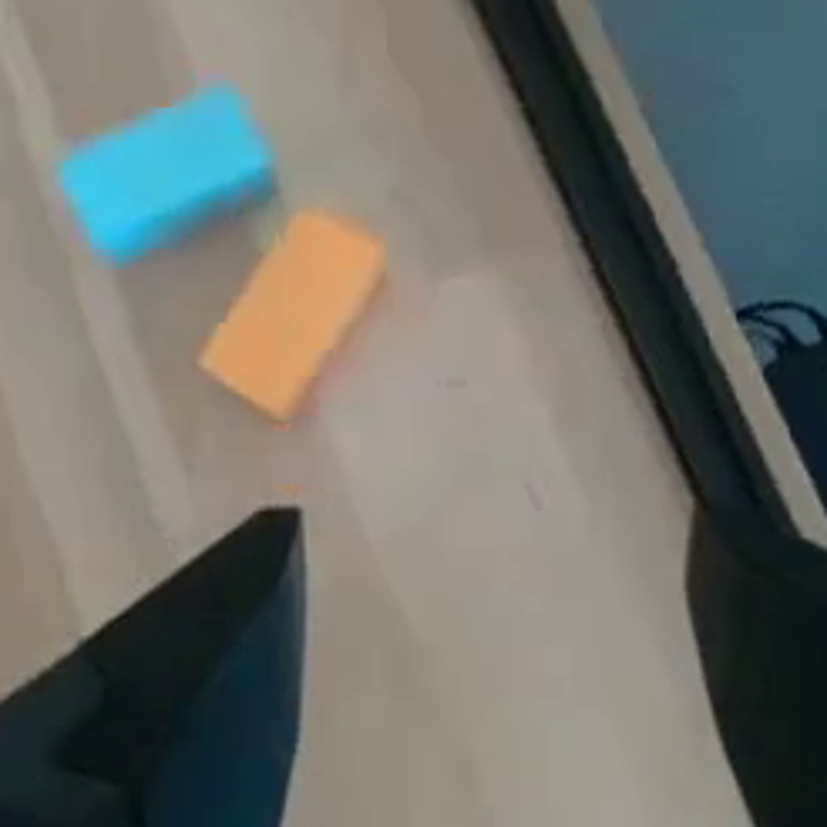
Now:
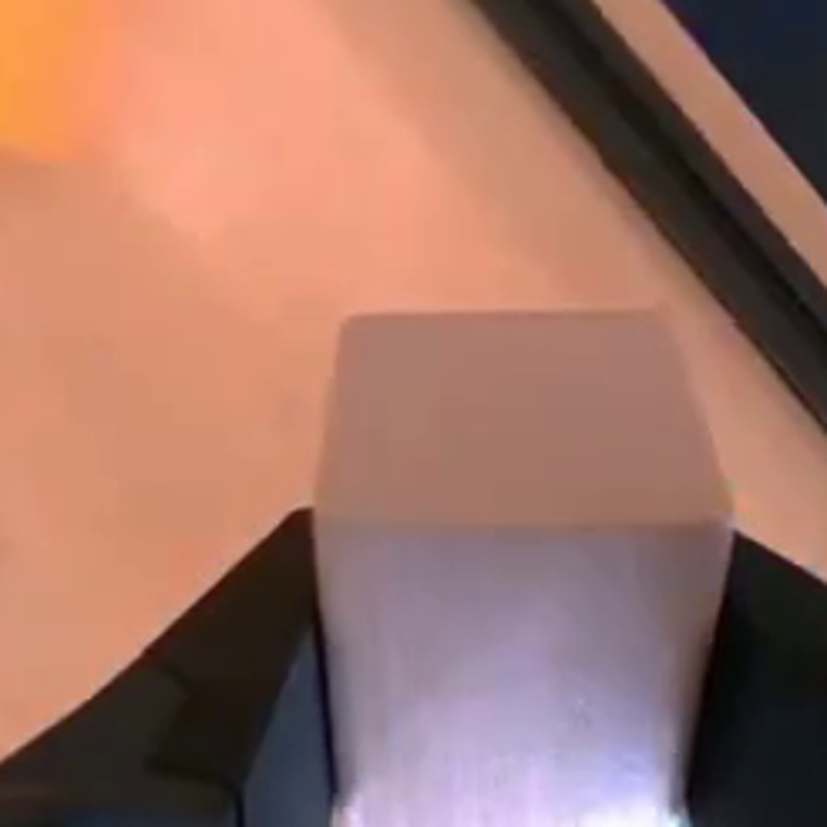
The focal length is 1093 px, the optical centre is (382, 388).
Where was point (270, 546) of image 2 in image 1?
on the gripper
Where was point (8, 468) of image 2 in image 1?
hidden
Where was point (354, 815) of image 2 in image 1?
moved
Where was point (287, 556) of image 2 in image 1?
on the gripper
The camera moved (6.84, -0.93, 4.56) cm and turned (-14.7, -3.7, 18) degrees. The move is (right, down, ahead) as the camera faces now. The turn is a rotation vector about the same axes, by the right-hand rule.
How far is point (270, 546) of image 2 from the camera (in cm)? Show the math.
In image 1: it moves with the camera, so can't triangulate
Depth ≈ 9.4 cm
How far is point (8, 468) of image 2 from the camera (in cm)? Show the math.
In image 1: hidden, so can't triangulate
Depth ≈ 31.2 cm
